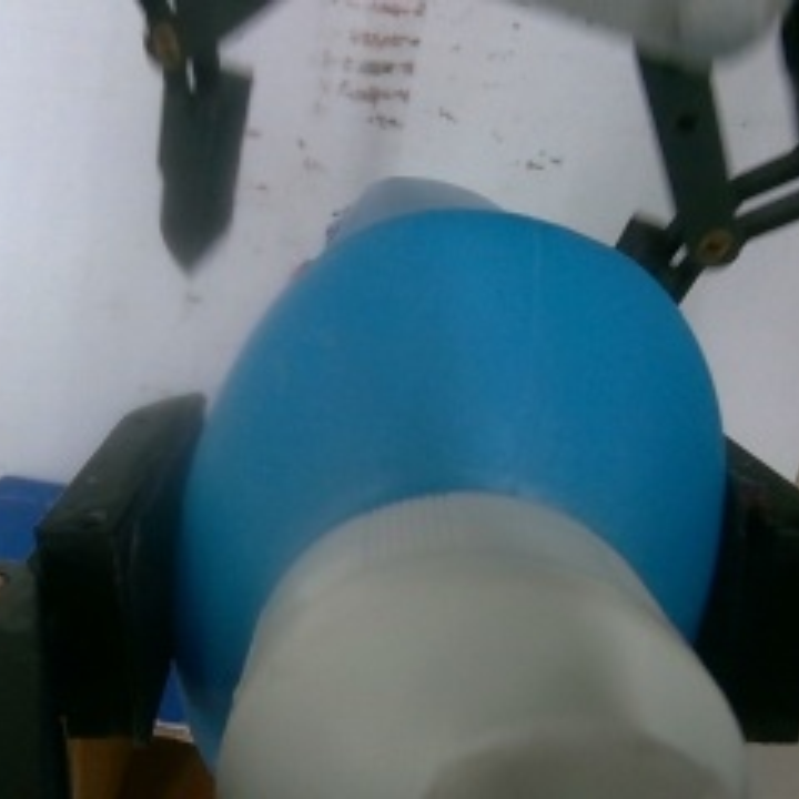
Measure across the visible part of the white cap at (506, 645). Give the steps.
Actual span ≈ 3.2 cm
Edges: (254, 645), (687, 645)
Apparent span = 687 - 254 = 433 px
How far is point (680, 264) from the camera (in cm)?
14.8
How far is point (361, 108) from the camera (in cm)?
31.9
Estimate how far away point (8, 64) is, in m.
0.32
